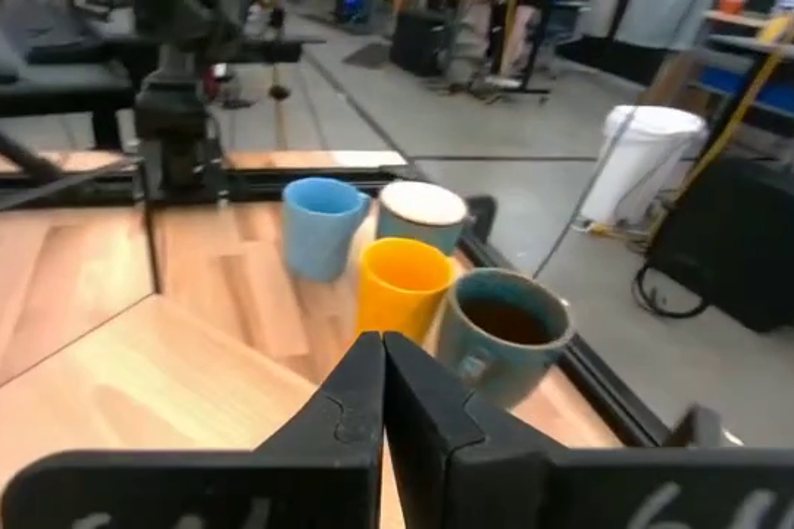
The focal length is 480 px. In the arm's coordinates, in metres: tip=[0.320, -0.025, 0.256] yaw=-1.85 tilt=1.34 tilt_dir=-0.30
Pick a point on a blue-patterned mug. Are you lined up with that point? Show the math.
Blue-patterned mug: pixel (531, 324)
Going straight down, the gripper lands: below the image
Gap right in the image ≈ 0.181 m
Gap up in the image ≈ 0.243 m
Image right, in the arm's axes = (cos(yaw), sin(yaw)) = (cos(-1.85), sin(-1.85)) = (-0.276, -0.961)
Image up, in the arm's axes = (-sin(yaw), cos(yaw)) = (0.961, -0.276)
Move = gap right · image right + gap up · image up = 0.181 · (-0.276, -0.961) + 0.243 · (0.961, -0.276) = (0.184, -0.241) m
Goal = tip + move = (0.320, -0.025) + (0.184, -0.241) = (0.504, -0.266) m
Distance to move = √(0.184² + (-0.241)²) = 0.303 m
Lined up (within 0.02 m)? 0.303 ≥ 0.02, so no
